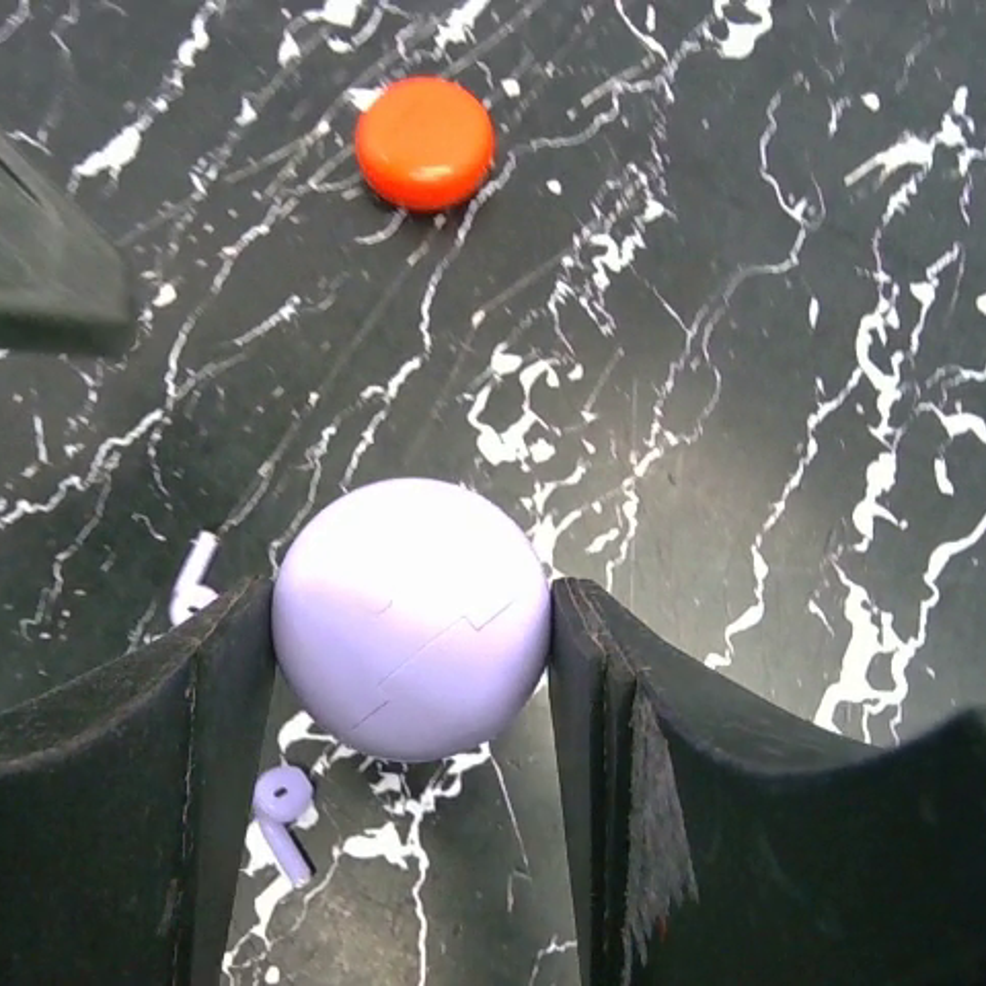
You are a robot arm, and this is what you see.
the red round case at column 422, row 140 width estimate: 2.0 inches
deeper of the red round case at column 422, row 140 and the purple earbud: the red round case
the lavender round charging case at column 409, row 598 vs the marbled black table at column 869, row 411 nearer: the lavender round charging case
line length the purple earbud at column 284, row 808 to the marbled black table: 8.8 inches
